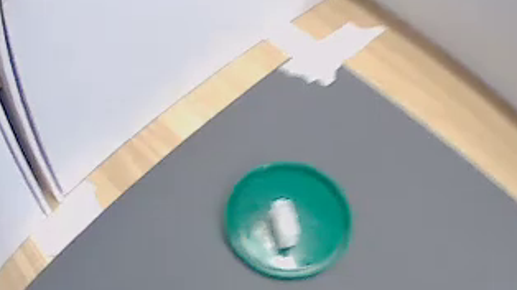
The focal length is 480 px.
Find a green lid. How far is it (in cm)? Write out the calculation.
Location: (318, 200)
Endpoints: (224, 221), (349, 221)
Size in the image = 349 − 224 = 125 px
Actual size ≈ 8.6 cm
Distance = focal length × actual size / size in the image = 480 × 8.6 / 125 = 33.0 cm
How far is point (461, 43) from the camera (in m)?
0.43
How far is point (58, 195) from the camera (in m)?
0.28
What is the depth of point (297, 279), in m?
0.30
